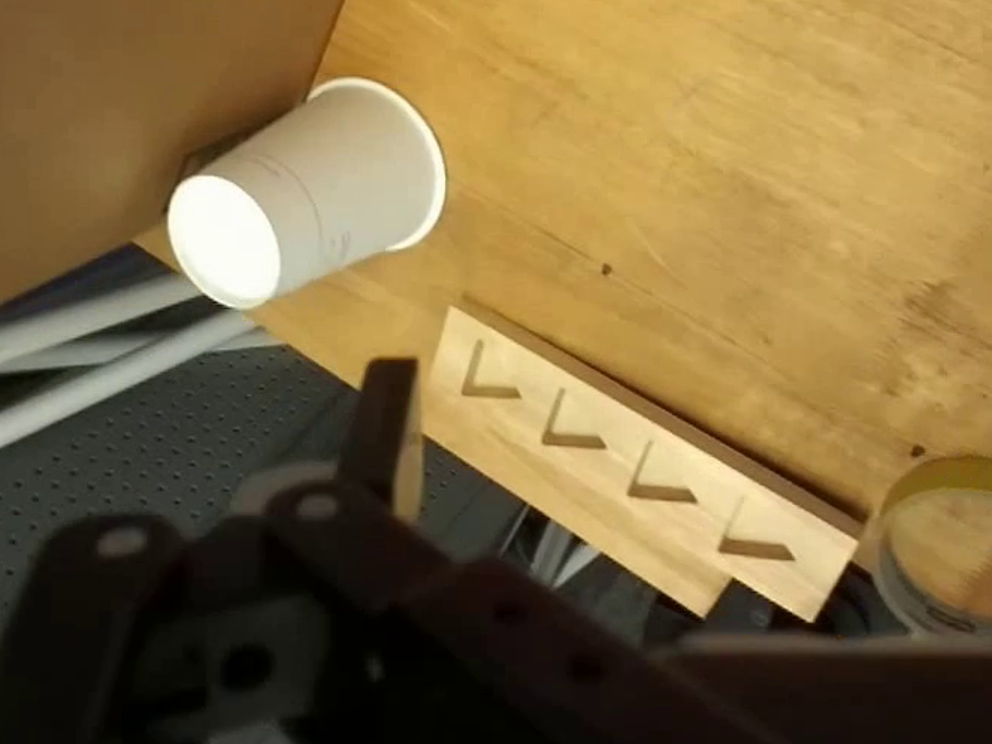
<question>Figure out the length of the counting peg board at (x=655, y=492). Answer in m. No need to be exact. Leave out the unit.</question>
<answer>0.21</answer>
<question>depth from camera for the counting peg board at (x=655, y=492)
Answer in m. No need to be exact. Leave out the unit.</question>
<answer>0.52</answer>
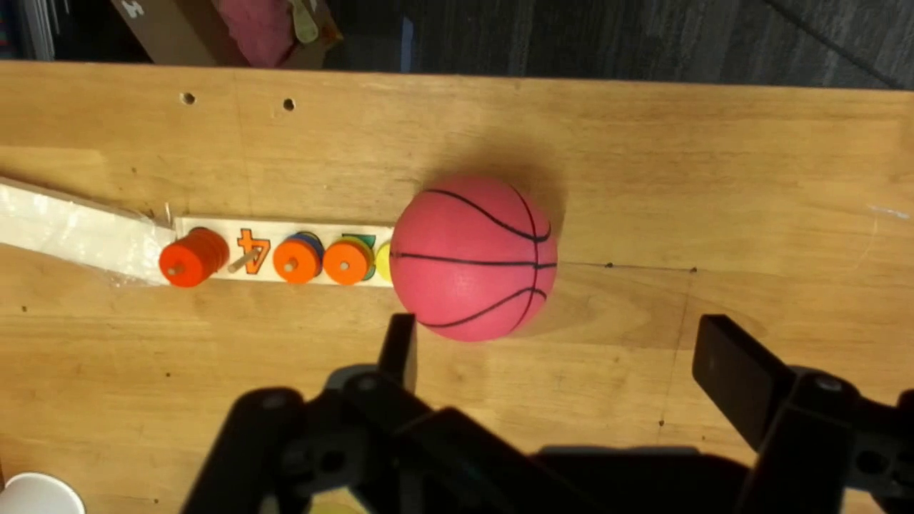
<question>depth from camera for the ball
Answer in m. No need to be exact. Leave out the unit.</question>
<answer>0.32</answer>
